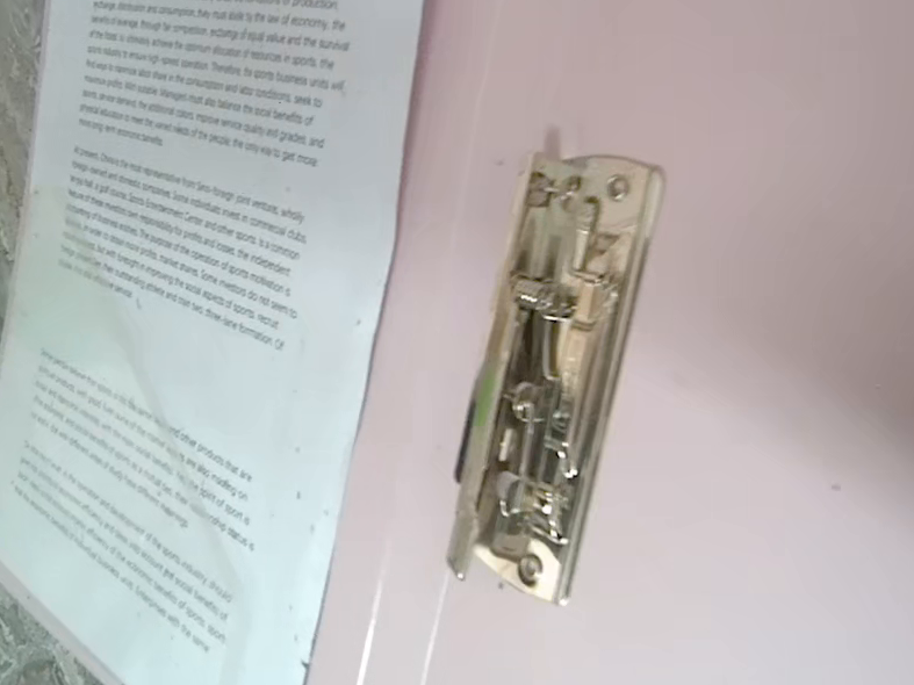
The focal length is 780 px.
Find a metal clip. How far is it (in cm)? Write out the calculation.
Pixel: (584, 220)
Endpoints: (502, 579), (598, 157)
Span in the image = √((598 − 502)² + (579 − 157)²) = 433 px
True span ≈ 10.0 cm
Depth = focal length × true span ÷ span in the image = 780 × 10.0 ÷ 433 = 18.0 cm
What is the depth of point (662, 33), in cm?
17.7
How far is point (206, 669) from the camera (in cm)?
26.0
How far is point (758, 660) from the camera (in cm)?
15.7
